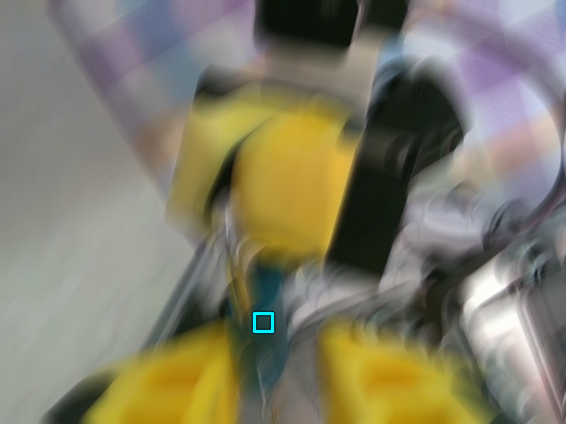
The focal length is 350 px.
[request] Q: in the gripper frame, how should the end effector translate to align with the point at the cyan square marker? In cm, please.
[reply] left by 0.4; up by 1.5
